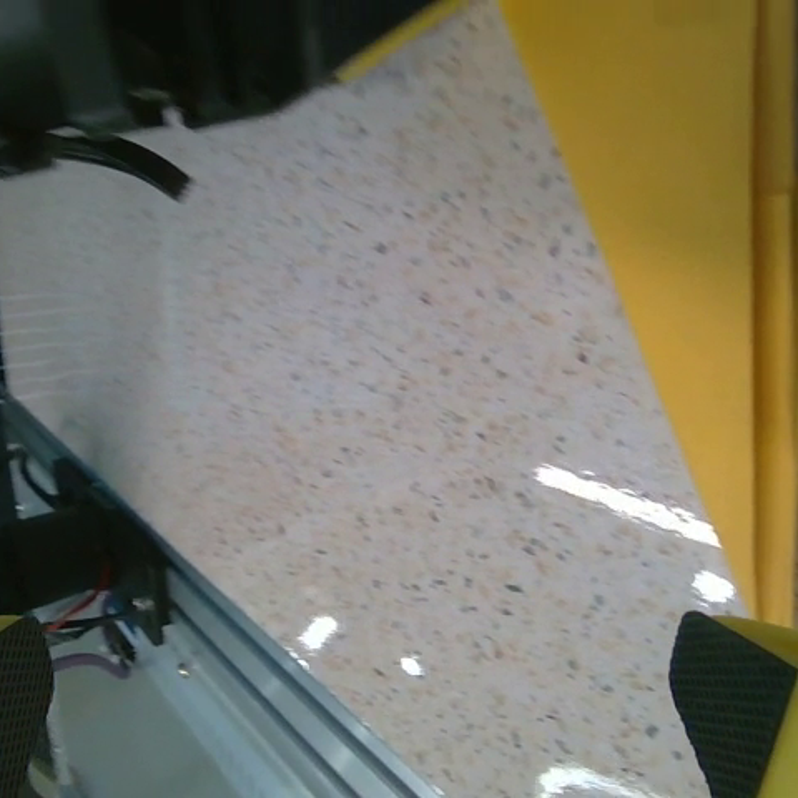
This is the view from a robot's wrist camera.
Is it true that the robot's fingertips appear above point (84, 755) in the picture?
Yes.

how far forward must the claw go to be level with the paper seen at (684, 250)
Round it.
Around 7 centimetres.

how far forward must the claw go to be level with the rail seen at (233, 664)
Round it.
Around 19 centimetres.

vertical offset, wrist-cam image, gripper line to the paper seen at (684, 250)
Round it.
4 centimetres up.

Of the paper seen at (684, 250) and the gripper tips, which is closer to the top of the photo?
The paper seen at (684, 250).

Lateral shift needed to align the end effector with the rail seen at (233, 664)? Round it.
7 centimetres to the left.

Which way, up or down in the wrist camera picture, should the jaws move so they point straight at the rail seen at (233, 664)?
Down.

